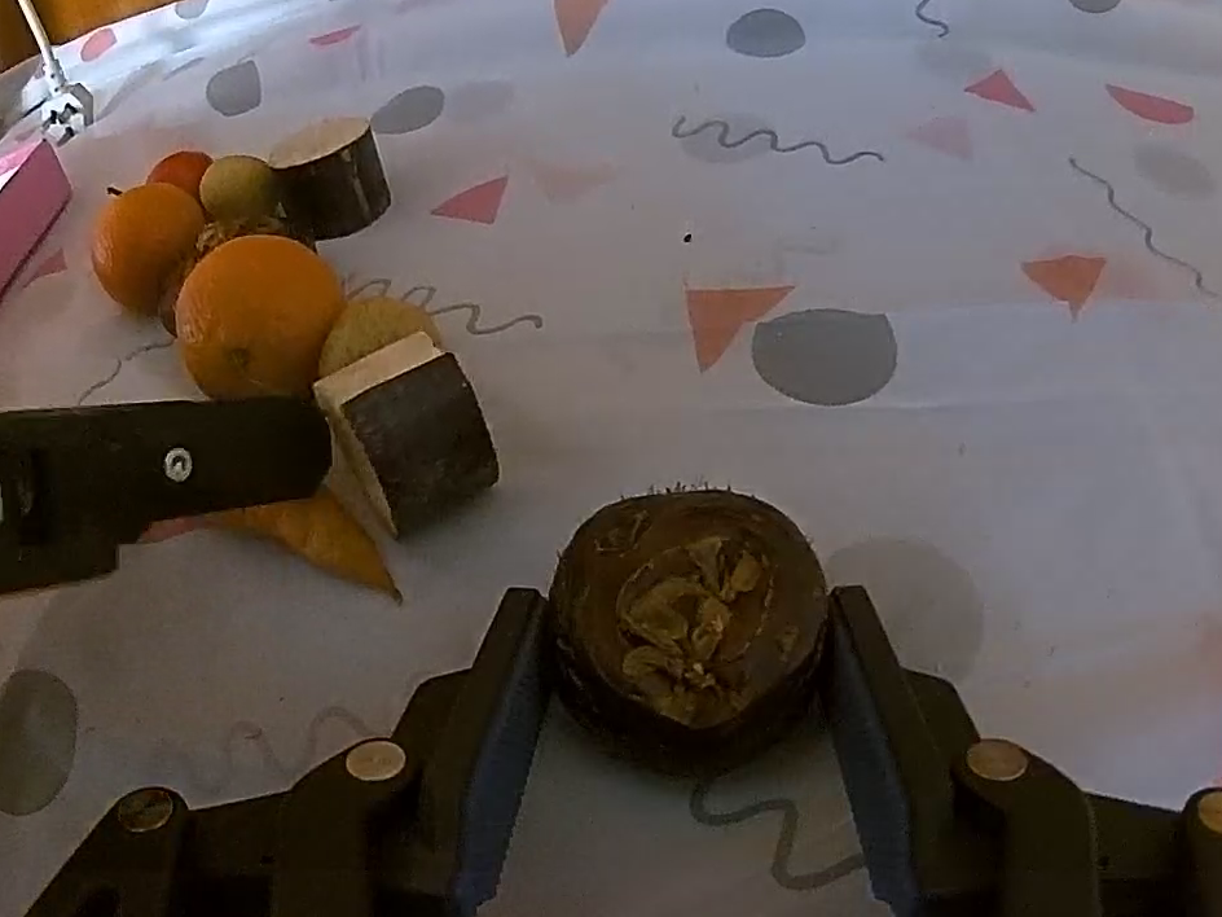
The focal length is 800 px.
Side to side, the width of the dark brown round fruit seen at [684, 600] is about 37 mm.
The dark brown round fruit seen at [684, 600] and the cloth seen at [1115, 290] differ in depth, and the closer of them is the dark brown round fruit.
